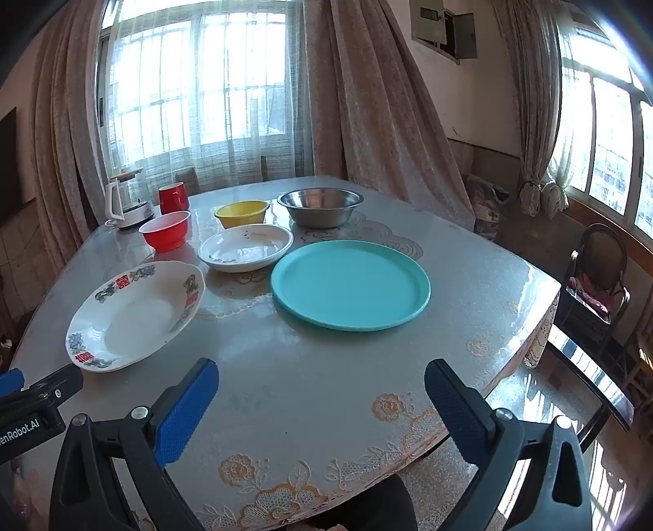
1. Give me the depth of point column 186, row 236.
a. 48.2 cm
b. 77.3 cm
a.
2. At what distance from the camera does point column 476, row 235 appear?
a. 87.8 cm
b. 49.5 cm
b.
3. Let me check the distance from point column 440, row 128 to point column 269, row 493.
a. 74.0 cm
b. 160.4 cm
c. 34.1 cm
d. 347.6 cm
b.
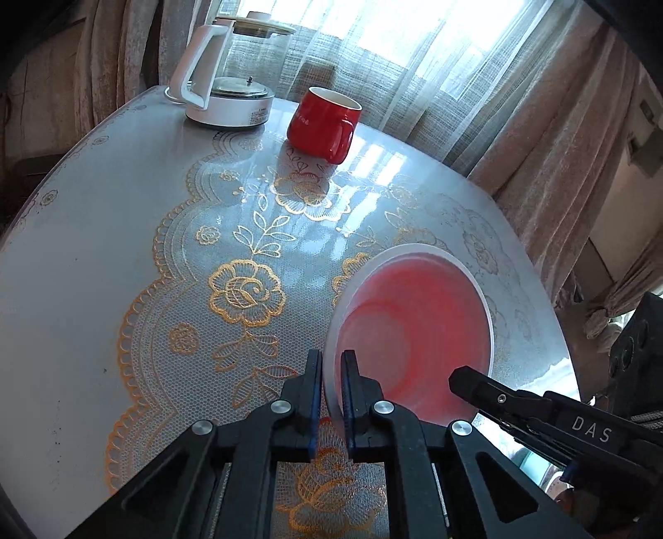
4. Give me the depth of point column 199, row 220.
a. 19.4 cm
b. 39.3 cm
a.
5. At what distance from the camera does point column 429, row 253 appear?
a. 74.3 cm
b. 23.9 cm
c. 42.1 cm
d. 13.5 cm
d.
6. Let me check the distance from point column 118, row 256 to point column 192, row 409.
a. 5.9 cm
b. 12.9 cm
c. 2.7 cm
d. 27.9 cm
b.
